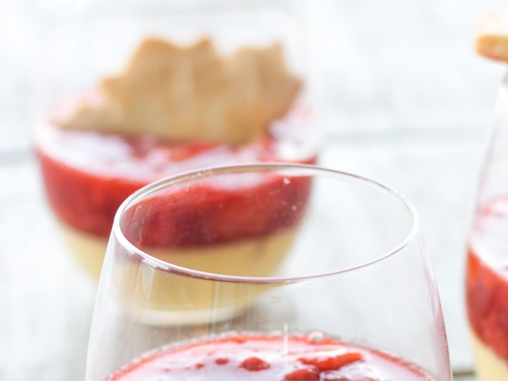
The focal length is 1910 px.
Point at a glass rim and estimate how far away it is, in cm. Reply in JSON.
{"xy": [238, 170], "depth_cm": 48.7}
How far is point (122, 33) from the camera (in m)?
0.64
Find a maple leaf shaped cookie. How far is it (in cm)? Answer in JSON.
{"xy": [191, 94], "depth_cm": 63.1}
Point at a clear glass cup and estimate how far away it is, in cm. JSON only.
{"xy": [274, 374], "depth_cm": 47.0}
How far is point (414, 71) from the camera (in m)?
0.82
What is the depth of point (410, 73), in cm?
81.9
